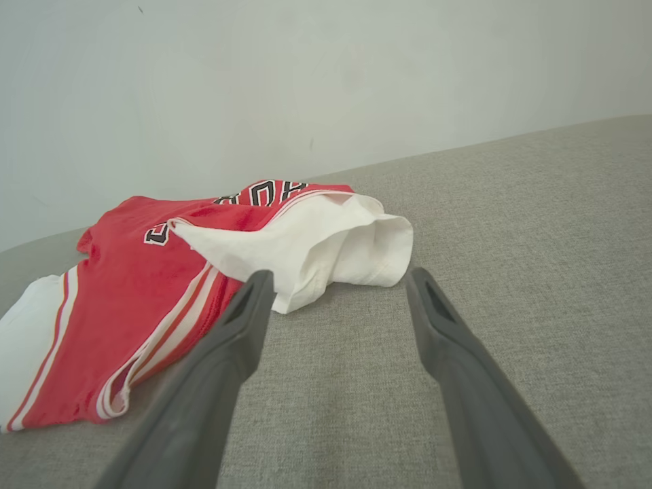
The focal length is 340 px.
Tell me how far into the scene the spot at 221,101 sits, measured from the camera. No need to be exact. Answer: approximately 57 cm
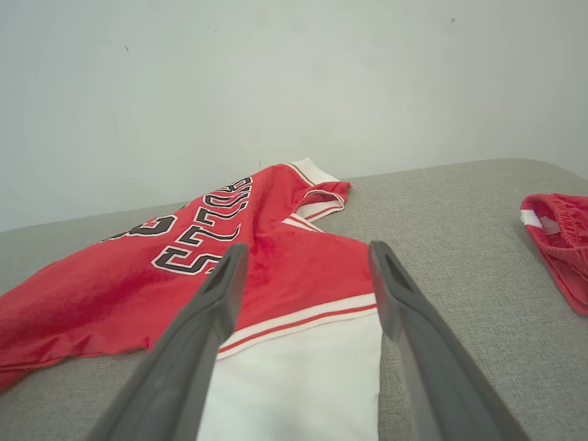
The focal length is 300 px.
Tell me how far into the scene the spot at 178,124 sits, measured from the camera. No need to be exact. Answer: approximately 63 cm
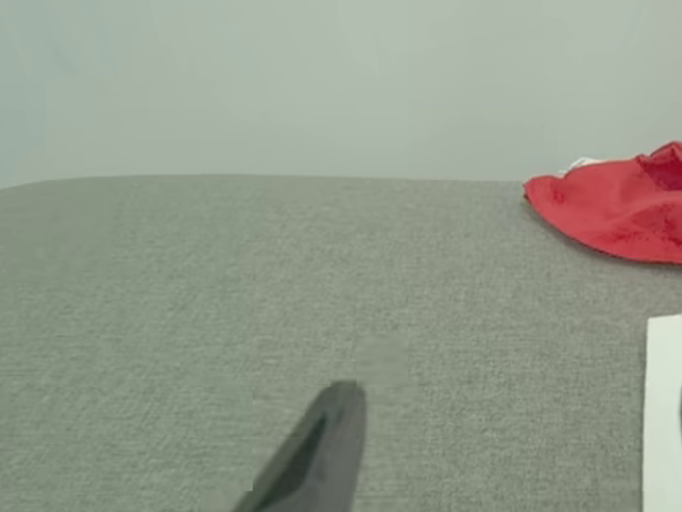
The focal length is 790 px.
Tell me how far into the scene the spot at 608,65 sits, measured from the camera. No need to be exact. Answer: approximately 56 cm
